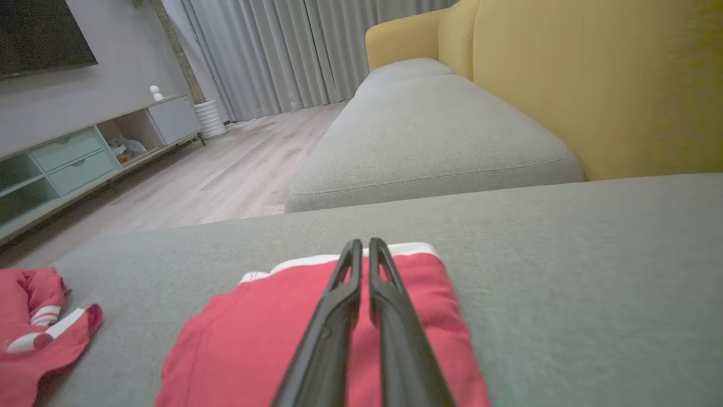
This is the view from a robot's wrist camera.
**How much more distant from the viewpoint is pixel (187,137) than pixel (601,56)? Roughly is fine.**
2125 mm

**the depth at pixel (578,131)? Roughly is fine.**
500 mm

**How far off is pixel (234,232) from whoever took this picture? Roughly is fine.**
363 mm

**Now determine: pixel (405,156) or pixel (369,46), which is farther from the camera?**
pixel (369,46)

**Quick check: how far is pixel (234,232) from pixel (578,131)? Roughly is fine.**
608 mm

